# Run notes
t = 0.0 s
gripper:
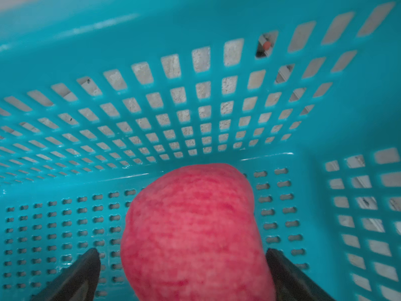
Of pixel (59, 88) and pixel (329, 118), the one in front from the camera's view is pixel (59, 88).
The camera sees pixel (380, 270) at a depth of 100 millimeters.
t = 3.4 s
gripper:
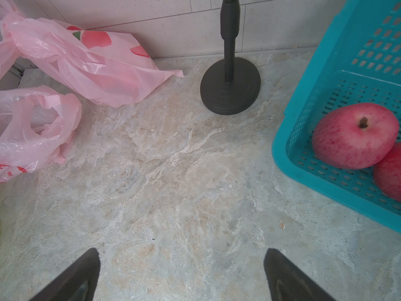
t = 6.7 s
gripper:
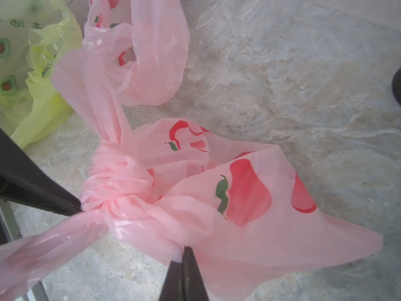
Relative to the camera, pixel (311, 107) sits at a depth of 306 millimeters.
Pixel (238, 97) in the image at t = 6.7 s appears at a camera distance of 332 millimeters.
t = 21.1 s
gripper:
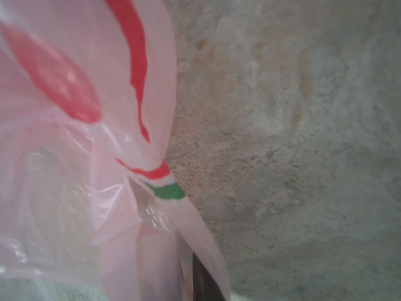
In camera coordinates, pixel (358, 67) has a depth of 76 millimeters.
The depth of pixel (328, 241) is 86 millimeters.
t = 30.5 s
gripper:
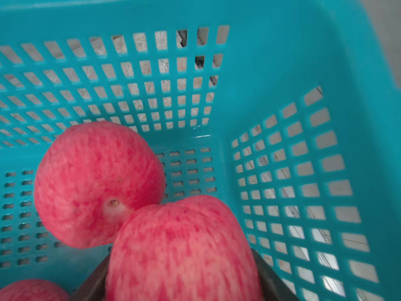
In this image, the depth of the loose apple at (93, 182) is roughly 82 millimeters.
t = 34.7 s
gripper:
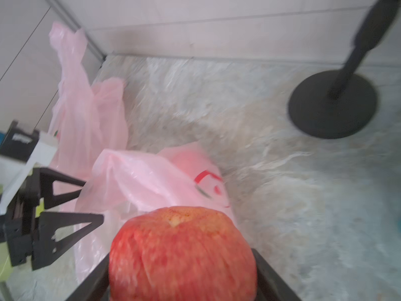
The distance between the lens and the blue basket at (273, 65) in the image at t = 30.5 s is 98 millimeters.
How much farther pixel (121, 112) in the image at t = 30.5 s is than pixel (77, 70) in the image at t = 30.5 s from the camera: 31 millimeters.
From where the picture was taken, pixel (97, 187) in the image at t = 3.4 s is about 349 millimeters away.
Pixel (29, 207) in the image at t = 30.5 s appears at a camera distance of 134 millimeters.
